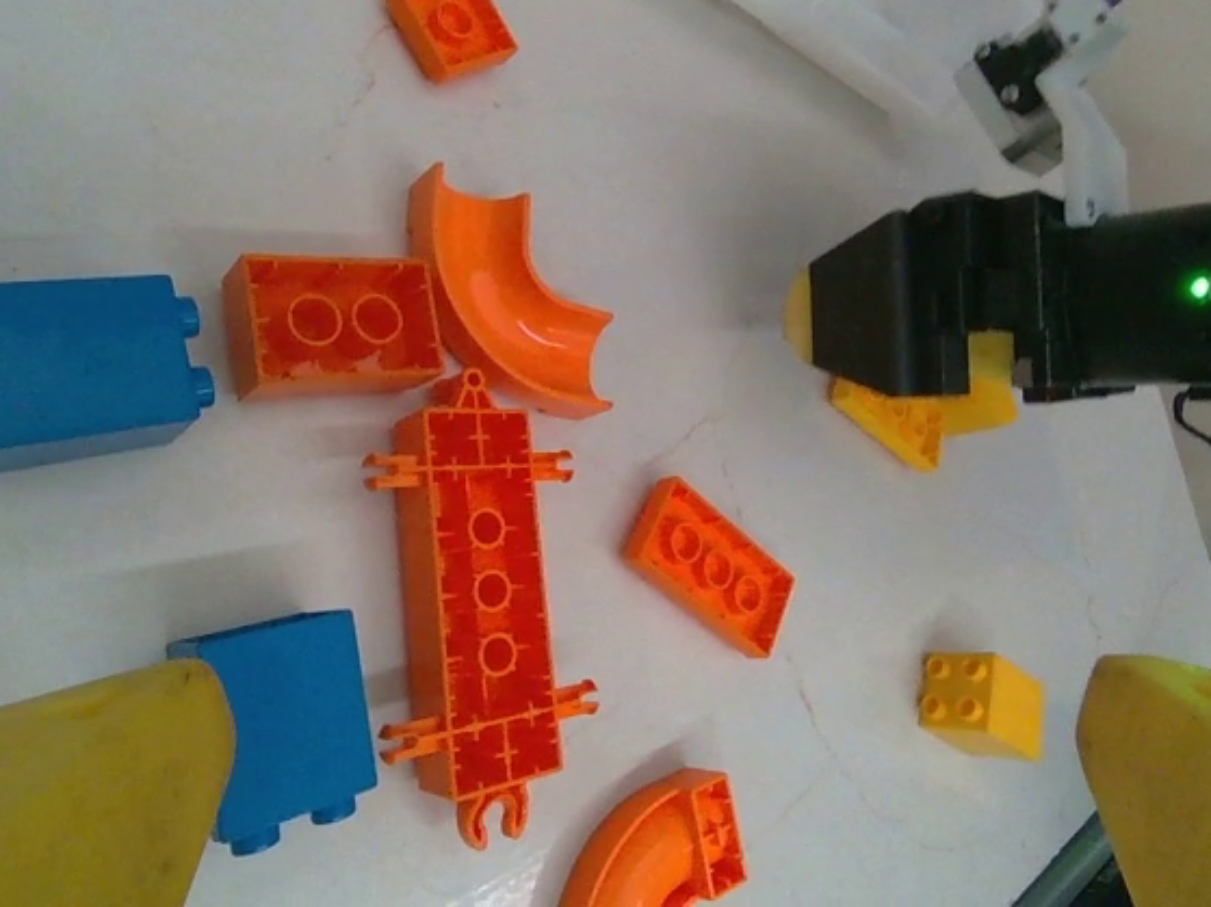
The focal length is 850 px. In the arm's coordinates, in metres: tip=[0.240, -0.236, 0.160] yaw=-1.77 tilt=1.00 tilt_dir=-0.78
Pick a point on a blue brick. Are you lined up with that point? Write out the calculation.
Blue brick: pixel (287, 669)
Where the gripper would land if lowered vertically: (300, 694)
Error right in the picture ~ -0.004 m
Error up in the picture ~ 0.004 m
Picture right, in the arm's axes = (cos(yaw), sin(yaw)) = (cos(-1.77), sin(-1.77)) = (-0.198, -0.980)
Picture up, in the arm's axes = (-sin(yaw), cos(yaw)) = (0.980, -0.198)
Move = error right * picture right + error up * picture up = -0.004 * (-0.198, -0.980) + 0.004 * (0.980, -0.198) = (0.005, 0.003) m
Goal = tip + move = (0.240, -0.236) + (0.005, 0.003) = (0.245, -0.233) m
Distance to move = sqrt(0.005**2 + 0.003**2) = 0.006 m
Lined up (within 0.02 m)? 0.006 < 0.02, so yes
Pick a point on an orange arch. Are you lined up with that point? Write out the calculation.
Orange arch: pixel (510, 327)
Where the gripper would land if lowered vertically: (300, 694)
Error right in the picture ~ 0.055 m
Error up in the picture ~ 0.102 m
Picture right, in the arm's axes = (cos(yaw), sin(yaw)) = (cos(-1.77), sin(-1.77)) = (-0.198, -0.980)
Picture up, in the arm's axes = (-sin(yaw), cos(yaw)) = (0.980, -0.198)
Move = error right * picture right + error up * picture up = 0.055 * (-0.198, -0.980) + 0.102 * (0.980, -0.198) = (0.089, -0.074) m
Goal = tip + move = (0.240, -0.236) + (0.089, -0.074) = (0.329, -0.310) m
Distance to move = sqrt(0.089**2 + (-0.074)**2) = 0.116 m
Lined up (within 0.02 m)? 0.116 >= 0.02, so no
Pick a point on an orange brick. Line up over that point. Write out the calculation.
Orange brick: pixel (687, 548)
Where the gripper would land if lowered vertically: (300, 694)
Error right in the picture ~ 0.128 m
Error up in the picture ~ 0.043 m
Picture right, in the arm's axes = (cos(yaw), sin(yaw)) = (cos(-1.77), sin(-1.77)) = (-0.198, -0.980)
Picture up, in the arm's axes = (-sin(yaw), cos(yaw)) = (0.980, -0.198)
Move = error right * picture right + error up * picture up = 0.128 * (-0.198, -0.980) + 0.043 * (0.980, -0.198) = (0.017, -0.134) m
Goal = tip + move = (0.240, -0.236) + (0.017, -0.134) = (0.257, -0.370) m
Distance to move = sqrt(0.017**2 + (-0.134)**2) = 0.135 m
Lined up before moving (within 0.02 m)? 0.135 >= 0.02, so no
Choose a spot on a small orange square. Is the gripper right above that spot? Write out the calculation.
Small orange square: pixel (447, 18)
Where the gripper would land if lowered vertically: (300, 694)
Error right in the picture ~ 0.027 m
Error up in the picture ~ 0.202 m
Picture right, in the arm's axes = (cos(yaw), sin(yaw)) = (cos(-1.77), sin(-1.77)) = (-0.198, -0.980)
Picture up, in the arm's axes = (-sin(yaw), cos(yaw)) = (0.980, -0.198)
Move = error right * picture right + error up * picture up = 0.027 * (-0.198, -0.980) + 0.202 * (0.980, -0.198) = (0.193, -0.066) m
Goal = tip + move = (0.240, -0.236) + (0.193, -0.066) = (0.433, -0.302) m
Distance to move = sqrt(0.193**2 + (-0.066)**2) = 0.204 m
Lined up (within 0.02 m)? 0.204 >= 0.02, so no
